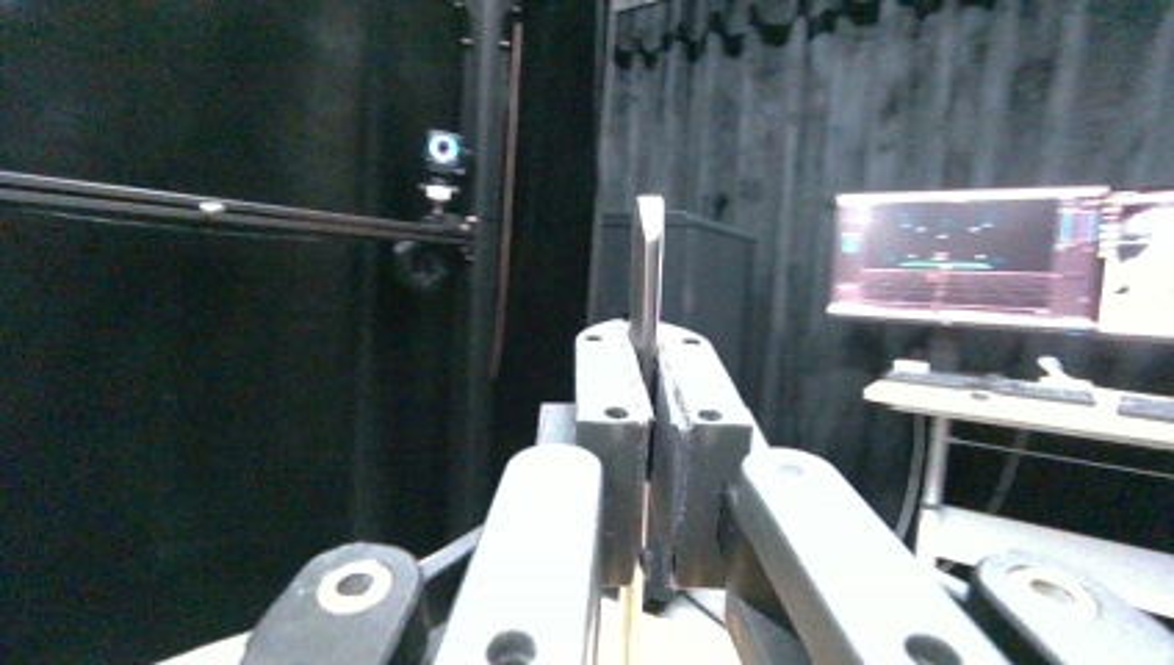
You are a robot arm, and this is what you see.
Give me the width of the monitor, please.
Approx. 13.4 inches.
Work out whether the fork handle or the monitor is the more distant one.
The monitor.
